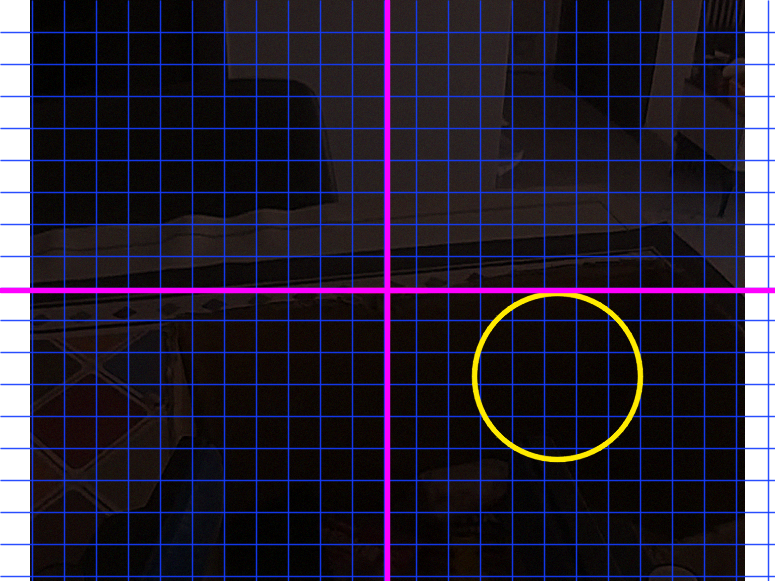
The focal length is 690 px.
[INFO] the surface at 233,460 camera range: 12.3 inches.
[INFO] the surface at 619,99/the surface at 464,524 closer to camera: The surface at 464,524.
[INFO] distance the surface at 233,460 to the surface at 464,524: 4.9 inches.
